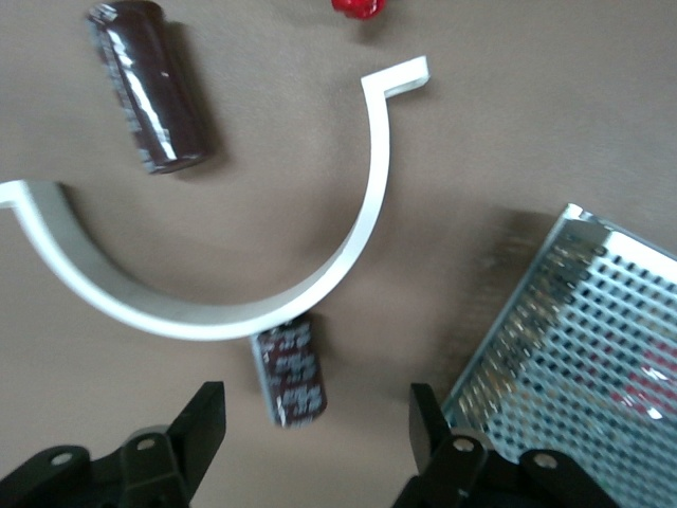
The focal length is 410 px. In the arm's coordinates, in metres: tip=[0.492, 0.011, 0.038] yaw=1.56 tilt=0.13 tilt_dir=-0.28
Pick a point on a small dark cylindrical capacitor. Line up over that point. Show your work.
Small dark cylindrical capacitor: pixel (289, 374)
Spot straight below the gripper: (322, 376)
Gap right in the image ≈ -0.014 m
Gap up in the image ≈ 0.005 m
Image right, in the arm's axes = (cos(yaw), sin(yaw)) = (cos(1.56), sin(1.56)) = (0.011, 1.000)
Image up, in the arm's axes = (-sin(yaw), cos(yaw)) = (-1.000, 0.011)
Move = gap right × image right + gap up × image up = -0.014 × (0.011, 1.000) + 0.005 × (-1.000, 0.011) = (-0.005, -0.014) m
Target = tip + move = (0.492, 0.011) + (-0.005, -0.014) = (0.487, -0.003) m
Distance to move = √((-0.005)² + (-0.014)²) = 0.015 m
Lined up before the move (within 0.02 m)? 0.015 < 0.02, so yes
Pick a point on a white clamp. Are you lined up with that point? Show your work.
White clamp: pixel (212, 308)
Spot straight below the gripper: (322, 376)
Gap right in the image ≈ -0.054 m
Gap up in the image ≈ 0.029 m
Image right, in the arm's axes = (cos(yaw), sin(yaw)) = (cos(1.56), sin(1.56)) = (0.011, 1.000)
Image up, in the arm's axes = (-sin(yaw), cos(yaw)) = (-1.000, 0.011)
Move = gap right × image right + gap up × image up = -0.054 × (0.011, 1.000) + 0.029 × (-1.000, 0.011) = (-0.030, -0.054) m
Target = tip + move = (0.492, 0.011) + (-0.030, -0.054) = (0.462, -0.043) m
Distance to move = √((-0.030)² + (-0.054)²) = 0.062 m
Lined up (within 0.02 m)? 0.062 ≥ 0.02, so no
